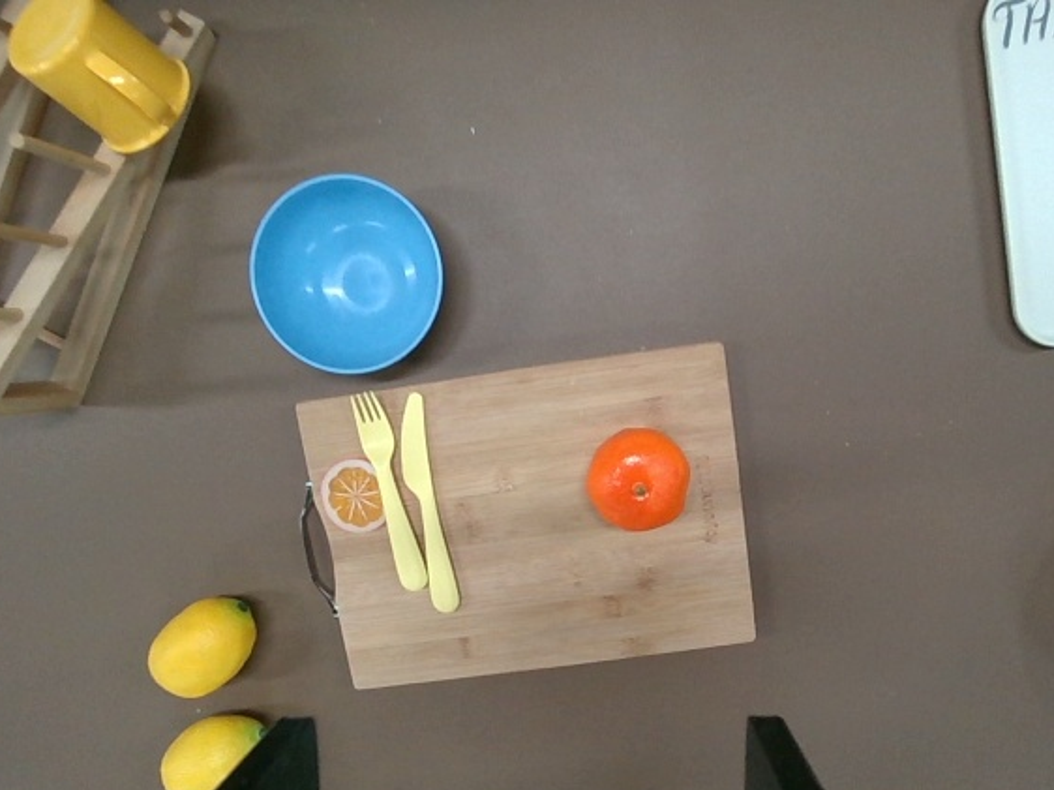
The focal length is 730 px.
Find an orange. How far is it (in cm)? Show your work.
Pixel: (638, 479)
Opposite edges: (587, 479), (689, 479)
Apparent size = 689 - 587 = 102 px
Real size ≈ 7.1 cm
Distance = focal length · real size / apparent size = 730 · 7.1 / 102 = 50.8 cm
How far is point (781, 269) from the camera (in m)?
0.55
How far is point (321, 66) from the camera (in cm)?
53.1
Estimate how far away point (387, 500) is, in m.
0.56
